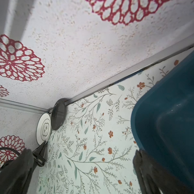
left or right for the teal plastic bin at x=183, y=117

right

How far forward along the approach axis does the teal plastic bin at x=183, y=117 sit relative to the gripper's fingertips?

0.090 m

